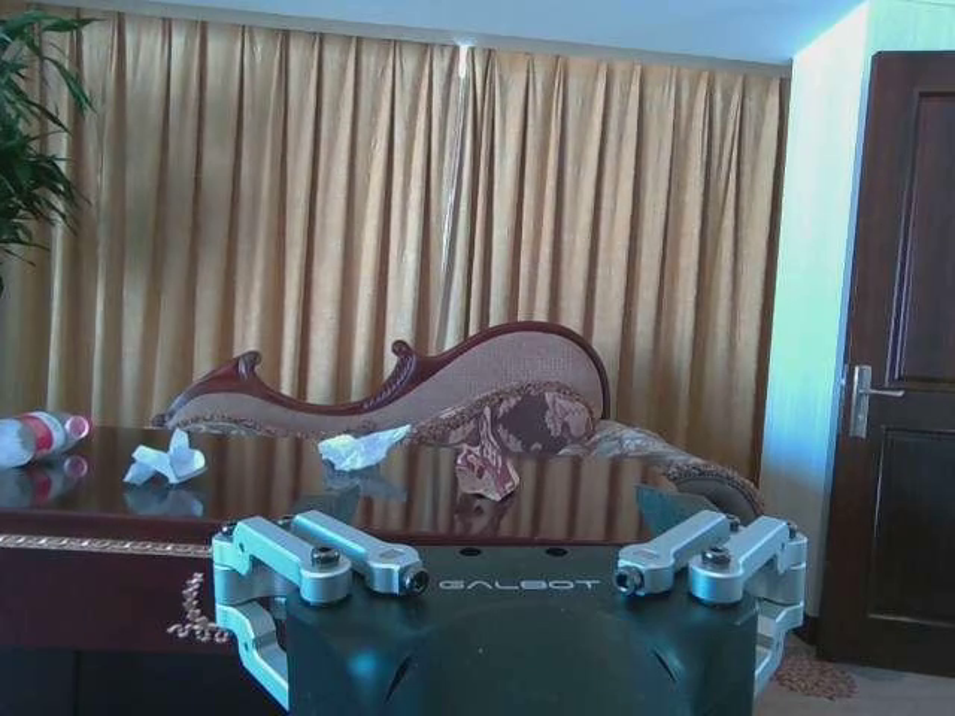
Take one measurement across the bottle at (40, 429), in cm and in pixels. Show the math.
True size ~ 5.6 cm
Opposite edges: (36, 412), (47, 454)
Size in the image = sqrt((47 - 36)**2 + (454 - 412)**2) = 43 px
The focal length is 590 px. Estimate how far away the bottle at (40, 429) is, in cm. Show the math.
Distance = focal length * true size / size in the image = 590 * 5.6 / 43 = 76.8 cm
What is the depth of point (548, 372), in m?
2.157
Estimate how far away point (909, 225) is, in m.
1.862
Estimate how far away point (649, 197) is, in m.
2.799
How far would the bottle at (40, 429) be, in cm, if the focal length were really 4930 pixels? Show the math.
Distance = focal length * true size / size in the image = 4930 * 5.6 / 43 = 642.0 cm
